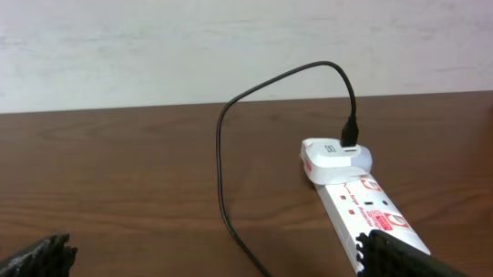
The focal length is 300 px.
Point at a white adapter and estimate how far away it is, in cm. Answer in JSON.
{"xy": [335, 164], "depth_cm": 32.7}
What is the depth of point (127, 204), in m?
0.368
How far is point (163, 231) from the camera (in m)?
0.326
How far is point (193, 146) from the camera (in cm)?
47.8
